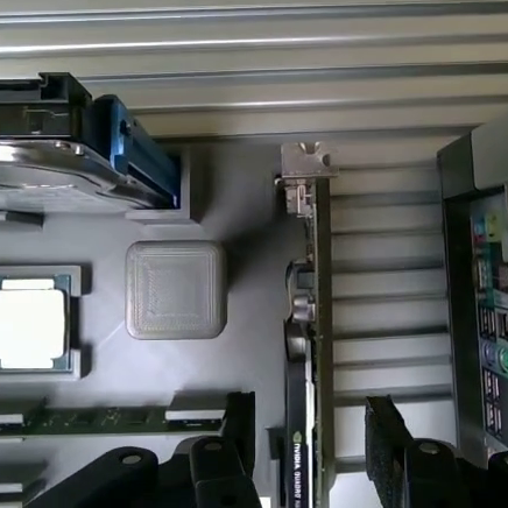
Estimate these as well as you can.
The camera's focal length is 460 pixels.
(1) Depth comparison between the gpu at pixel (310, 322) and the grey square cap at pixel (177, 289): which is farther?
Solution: The gpu sits farther back.
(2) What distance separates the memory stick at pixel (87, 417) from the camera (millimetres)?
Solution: About 253 millimetres.
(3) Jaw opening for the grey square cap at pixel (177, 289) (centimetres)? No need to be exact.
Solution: roughly 3 centimetres
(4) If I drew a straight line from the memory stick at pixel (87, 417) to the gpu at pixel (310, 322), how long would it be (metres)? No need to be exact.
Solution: approx 0.15 metres
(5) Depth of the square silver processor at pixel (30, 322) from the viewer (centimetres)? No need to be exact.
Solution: 25 centimetres or so.
